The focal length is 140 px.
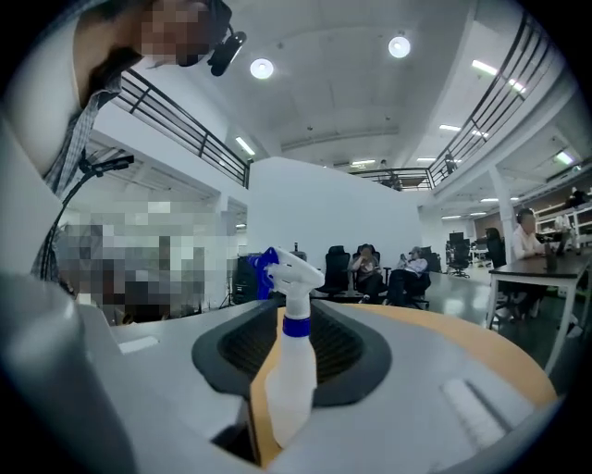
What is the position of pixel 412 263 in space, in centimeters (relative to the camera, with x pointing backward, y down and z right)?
(-169.1, 41.6, 169.3)

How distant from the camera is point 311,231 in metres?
2.397

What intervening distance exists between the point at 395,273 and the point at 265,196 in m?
2.572

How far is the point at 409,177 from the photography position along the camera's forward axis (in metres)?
3.042

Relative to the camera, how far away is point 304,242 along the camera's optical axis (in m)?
2.390

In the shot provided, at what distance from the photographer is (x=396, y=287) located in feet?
4.772

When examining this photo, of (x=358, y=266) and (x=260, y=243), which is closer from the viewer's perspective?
(x=358, y=266)

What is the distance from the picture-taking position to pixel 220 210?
2196 mm

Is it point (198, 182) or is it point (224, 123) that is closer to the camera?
point (198, 182)

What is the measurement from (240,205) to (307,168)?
1.553 meters

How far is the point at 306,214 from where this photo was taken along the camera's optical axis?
2.469 meters

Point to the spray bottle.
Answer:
(293, 366)

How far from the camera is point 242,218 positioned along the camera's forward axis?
9.499 ft

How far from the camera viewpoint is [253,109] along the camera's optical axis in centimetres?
290.1

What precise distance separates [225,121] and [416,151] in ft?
17.336

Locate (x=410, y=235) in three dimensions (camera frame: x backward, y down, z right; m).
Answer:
(-1.993, 0.009, 1.926)

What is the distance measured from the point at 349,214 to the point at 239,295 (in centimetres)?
227.5

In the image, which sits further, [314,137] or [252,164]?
[314,137]
